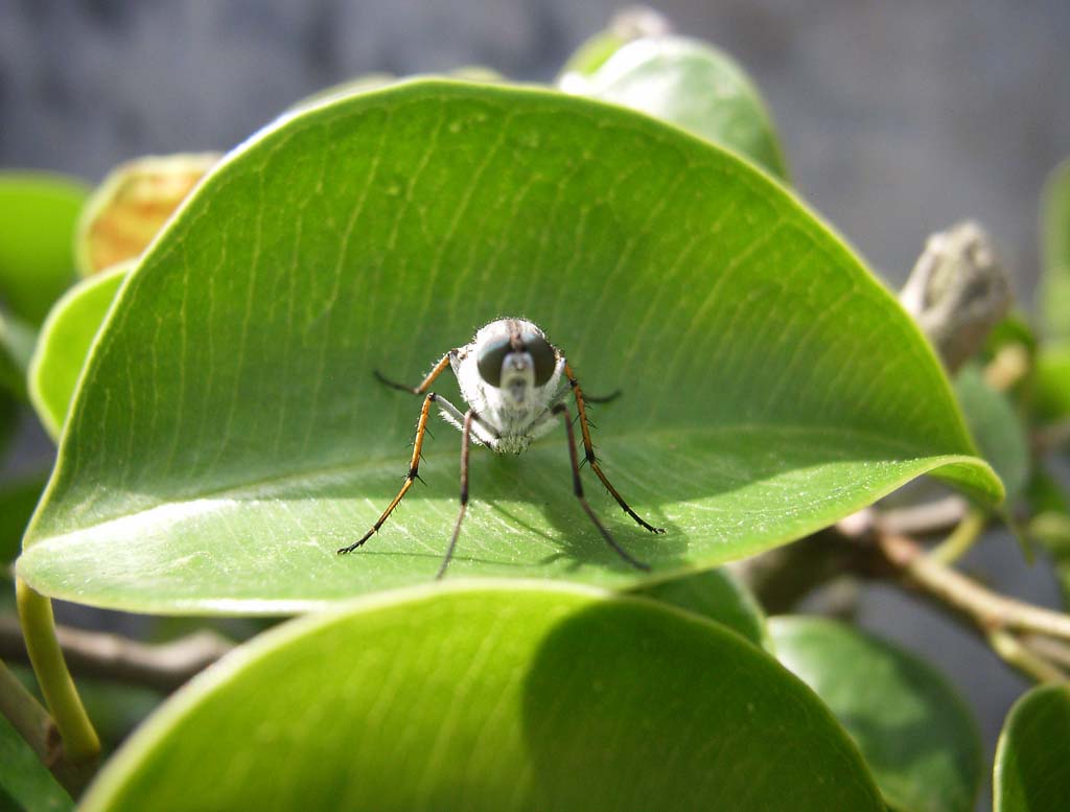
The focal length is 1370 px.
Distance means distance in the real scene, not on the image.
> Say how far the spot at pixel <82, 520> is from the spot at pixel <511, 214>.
About 0.02 m.
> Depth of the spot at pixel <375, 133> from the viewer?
About 0.05 m.
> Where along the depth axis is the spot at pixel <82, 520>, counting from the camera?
About 0.04 m.
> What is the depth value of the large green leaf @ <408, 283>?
About 0.05 m.
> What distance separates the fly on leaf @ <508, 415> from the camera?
About 0.05 m.
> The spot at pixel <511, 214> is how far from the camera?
About 0.05 m.
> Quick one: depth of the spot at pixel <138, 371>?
About 0.05 m.
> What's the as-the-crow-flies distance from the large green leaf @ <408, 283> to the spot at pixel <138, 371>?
About 0.01 m.
